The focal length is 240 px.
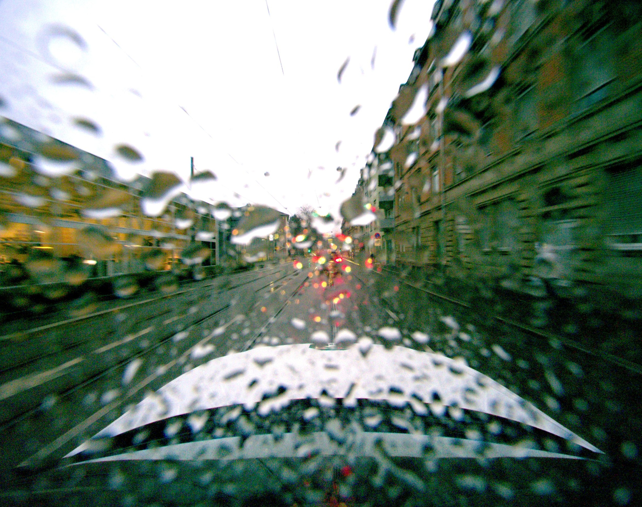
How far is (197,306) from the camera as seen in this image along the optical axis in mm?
7248

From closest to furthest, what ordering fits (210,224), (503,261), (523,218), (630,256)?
(630,256) < (523,218) < (503,261) < (210,224)

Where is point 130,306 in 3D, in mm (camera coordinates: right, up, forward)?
(-6085, -1690, 7514)

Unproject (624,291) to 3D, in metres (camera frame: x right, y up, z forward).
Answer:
(6.80, -0.88, 5.46)

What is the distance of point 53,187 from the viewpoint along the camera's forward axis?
11.6 metres

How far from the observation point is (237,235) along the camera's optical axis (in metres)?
29.7

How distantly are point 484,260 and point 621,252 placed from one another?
4.92m

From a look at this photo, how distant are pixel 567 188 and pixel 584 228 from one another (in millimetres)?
1335

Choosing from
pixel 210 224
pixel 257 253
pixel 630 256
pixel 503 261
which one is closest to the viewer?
pixel 630 256

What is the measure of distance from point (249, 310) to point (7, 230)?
35.7 m

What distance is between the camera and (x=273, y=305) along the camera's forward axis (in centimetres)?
715

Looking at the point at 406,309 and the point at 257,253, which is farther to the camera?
the point at 257,253

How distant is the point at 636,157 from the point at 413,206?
13671 mm

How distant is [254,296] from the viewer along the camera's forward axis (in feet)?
28.3

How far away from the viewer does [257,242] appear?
44.8 metres

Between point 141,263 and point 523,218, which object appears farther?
point 141,263

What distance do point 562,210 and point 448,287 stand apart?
159 inches

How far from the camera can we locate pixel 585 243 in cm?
626

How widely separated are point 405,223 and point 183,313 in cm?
1873

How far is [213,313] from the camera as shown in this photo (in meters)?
6.35

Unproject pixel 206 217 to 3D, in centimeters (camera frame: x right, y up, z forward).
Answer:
(-1302, 377, 2627)

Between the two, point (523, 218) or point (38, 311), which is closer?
point (38, 311)

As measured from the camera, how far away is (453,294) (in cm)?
864
